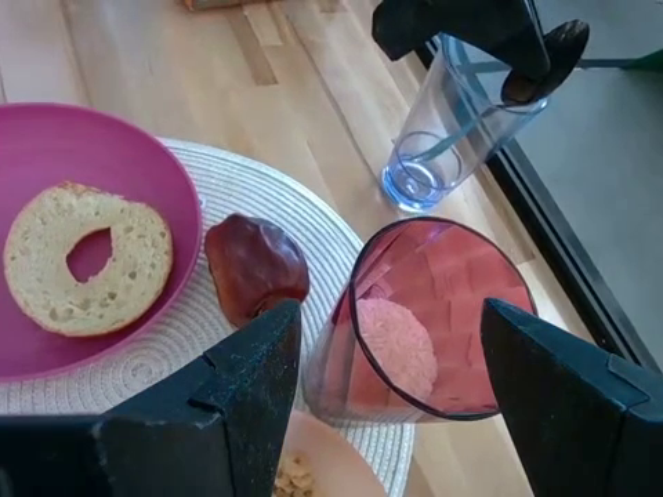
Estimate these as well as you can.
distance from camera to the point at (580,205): 70.8 in
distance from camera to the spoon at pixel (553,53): 9.8 in
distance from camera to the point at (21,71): 14.7 in
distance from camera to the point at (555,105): 82.1 in
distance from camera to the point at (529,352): 3.2 in
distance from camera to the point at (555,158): 74.7 in
